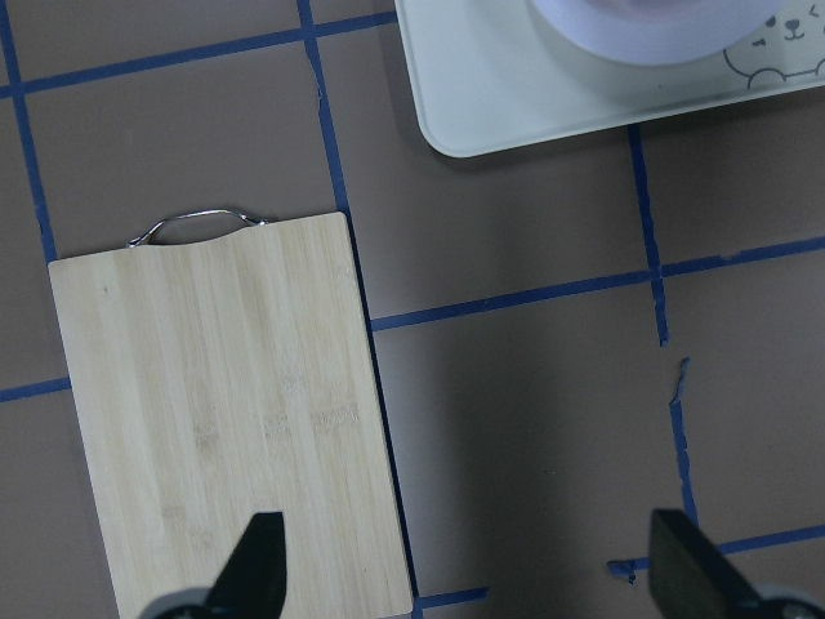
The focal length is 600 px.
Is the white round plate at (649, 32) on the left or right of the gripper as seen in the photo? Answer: right
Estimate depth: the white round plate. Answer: approx. 47.0 cm
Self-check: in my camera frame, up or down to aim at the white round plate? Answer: up
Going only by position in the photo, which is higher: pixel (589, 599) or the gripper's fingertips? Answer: the gripper's fingertips
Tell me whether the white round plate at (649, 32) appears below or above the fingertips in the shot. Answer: above
